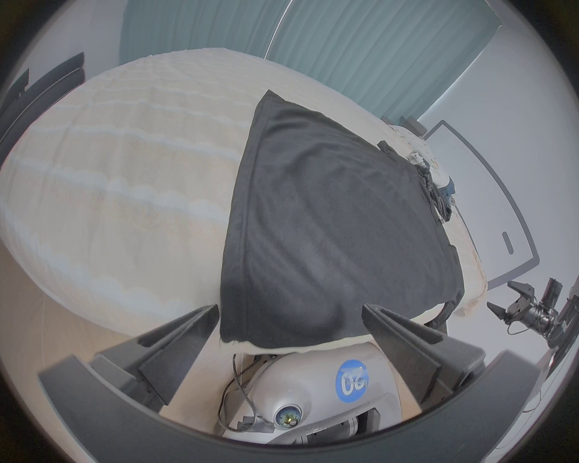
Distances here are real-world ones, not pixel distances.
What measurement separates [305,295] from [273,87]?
0.512 meters

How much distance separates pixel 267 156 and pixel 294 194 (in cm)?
5.7

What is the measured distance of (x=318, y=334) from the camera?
0.354 ft

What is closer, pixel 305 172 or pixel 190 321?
pixel 190 321

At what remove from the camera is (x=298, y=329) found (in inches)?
4.04

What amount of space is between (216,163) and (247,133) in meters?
0.077

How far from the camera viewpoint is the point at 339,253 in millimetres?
146

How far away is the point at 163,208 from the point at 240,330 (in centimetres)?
10.6

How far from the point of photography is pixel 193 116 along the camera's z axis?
6.44 inches

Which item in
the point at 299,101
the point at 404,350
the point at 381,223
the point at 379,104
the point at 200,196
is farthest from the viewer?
the point at 379,104

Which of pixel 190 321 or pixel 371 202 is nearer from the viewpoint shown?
pixel 190 321

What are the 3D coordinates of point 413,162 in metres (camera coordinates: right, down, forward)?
(0.609, -0.342, 0.604)

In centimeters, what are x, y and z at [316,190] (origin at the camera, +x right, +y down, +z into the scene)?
(3.2, -4.7, 17.6)

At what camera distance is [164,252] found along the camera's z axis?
9.0 centimetres

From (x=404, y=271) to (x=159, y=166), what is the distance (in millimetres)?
306

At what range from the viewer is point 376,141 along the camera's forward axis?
479 mm

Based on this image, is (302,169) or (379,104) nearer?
(302,169)

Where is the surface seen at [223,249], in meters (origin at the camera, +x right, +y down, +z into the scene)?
(-0.049, 0.013, 0.110)

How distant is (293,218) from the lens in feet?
0.469

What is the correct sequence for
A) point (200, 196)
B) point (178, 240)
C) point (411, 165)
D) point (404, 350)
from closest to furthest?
1. point (404, 350)
2. point (178, 240)
3. point (200, 196)
4. point (411, 165)

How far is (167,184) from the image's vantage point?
0.364 ft

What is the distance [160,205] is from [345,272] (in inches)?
6.60

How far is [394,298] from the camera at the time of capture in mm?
152
